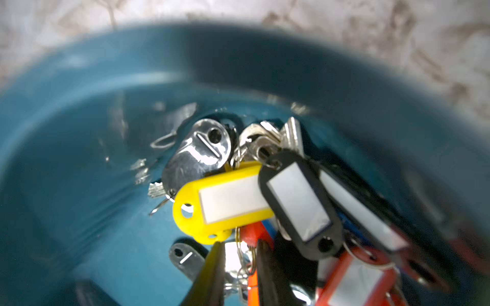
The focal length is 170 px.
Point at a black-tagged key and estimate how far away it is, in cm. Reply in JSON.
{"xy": [295, 193], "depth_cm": 6.9}
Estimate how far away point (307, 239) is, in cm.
7.2
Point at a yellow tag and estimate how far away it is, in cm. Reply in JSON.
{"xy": [225, 196], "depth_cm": 7.4}
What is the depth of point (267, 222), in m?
0.086
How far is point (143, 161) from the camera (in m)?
0.096
